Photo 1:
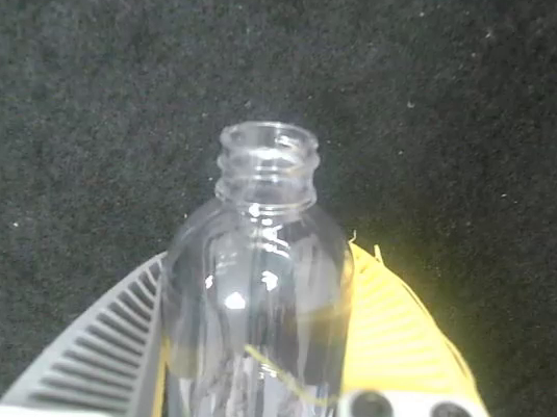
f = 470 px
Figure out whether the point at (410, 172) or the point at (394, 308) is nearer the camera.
point at (394, 308)

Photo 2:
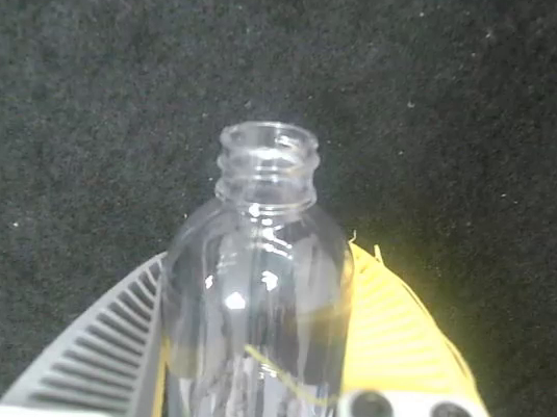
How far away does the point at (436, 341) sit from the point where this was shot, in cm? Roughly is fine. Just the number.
10

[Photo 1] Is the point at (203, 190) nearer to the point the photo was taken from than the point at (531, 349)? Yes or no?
Yes.

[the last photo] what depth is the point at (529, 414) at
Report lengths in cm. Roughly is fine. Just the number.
17

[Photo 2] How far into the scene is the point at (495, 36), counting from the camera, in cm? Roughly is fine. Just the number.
12

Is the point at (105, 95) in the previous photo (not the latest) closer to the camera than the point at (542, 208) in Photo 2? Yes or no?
Yes.

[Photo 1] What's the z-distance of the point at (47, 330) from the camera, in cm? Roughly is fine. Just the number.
14

